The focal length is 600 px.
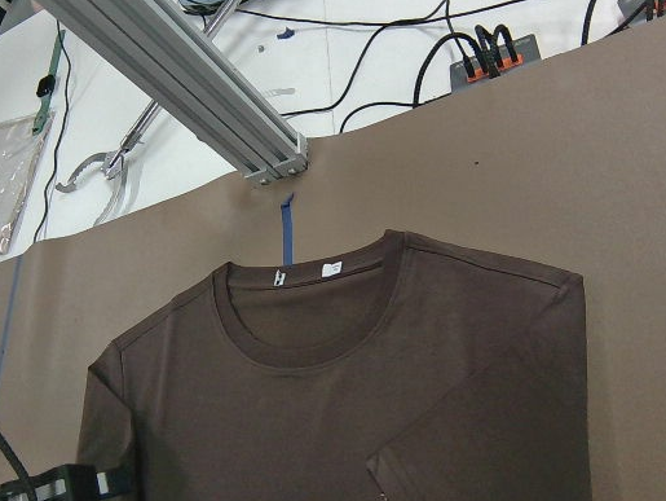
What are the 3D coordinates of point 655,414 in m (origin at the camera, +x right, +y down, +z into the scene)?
(0.201, 0.103, 0.377)

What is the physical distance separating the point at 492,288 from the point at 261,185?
0.259m

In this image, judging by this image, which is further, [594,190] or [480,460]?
[594,190]

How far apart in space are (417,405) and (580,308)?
0.446 ft

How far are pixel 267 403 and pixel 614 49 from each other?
1.337ft

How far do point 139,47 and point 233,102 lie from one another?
0.088 metres

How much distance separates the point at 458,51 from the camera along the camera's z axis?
685 mm

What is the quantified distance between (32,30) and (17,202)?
0.457m

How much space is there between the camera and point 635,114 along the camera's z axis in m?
0.455

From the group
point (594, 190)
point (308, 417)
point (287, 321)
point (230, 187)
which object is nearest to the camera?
point (594, 190)

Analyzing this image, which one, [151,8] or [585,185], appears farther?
[585,185]

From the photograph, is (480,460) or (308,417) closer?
(480,460)

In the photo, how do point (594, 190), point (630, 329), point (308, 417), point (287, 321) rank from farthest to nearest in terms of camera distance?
1. point (287, 321)
2. point (308, 417)
3. point (594, 190)
4. point (630, 329)

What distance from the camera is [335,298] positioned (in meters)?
0.517

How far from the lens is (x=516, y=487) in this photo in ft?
1.298

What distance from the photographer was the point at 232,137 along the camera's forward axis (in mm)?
532

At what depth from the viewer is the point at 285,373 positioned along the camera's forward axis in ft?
1.678

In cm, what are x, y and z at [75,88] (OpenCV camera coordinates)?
(-46.2, -29.0, 106.2)

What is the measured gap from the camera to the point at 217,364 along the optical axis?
54.9 centimetres

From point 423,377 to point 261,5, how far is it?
0.670 metres

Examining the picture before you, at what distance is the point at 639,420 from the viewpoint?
38.0 cm

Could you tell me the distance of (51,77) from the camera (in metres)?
1.104

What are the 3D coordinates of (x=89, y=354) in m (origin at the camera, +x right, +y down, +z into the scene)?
(-0.258, 0.110, 0.634)
